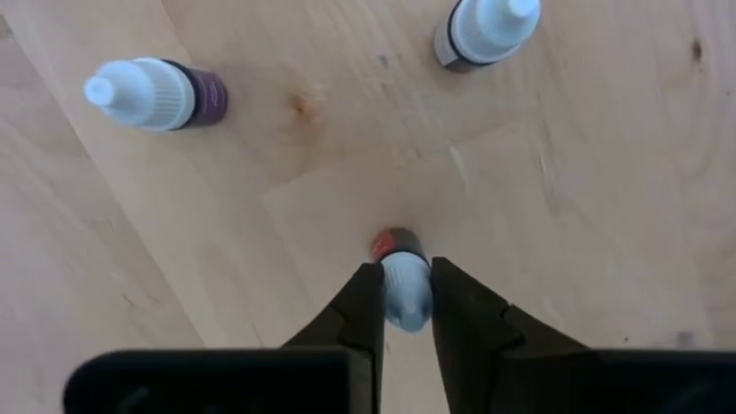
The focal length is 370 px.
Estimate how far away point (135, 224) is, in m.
0.132
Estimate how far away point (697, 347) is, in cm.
14.5
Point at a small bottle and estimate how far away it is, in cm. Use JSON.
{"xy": [159, 96], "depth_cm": 8.4}
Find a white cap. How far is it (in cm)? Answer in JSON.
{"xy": [405, 266], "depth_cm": 9.9}
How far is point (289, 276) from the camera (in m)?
0.135
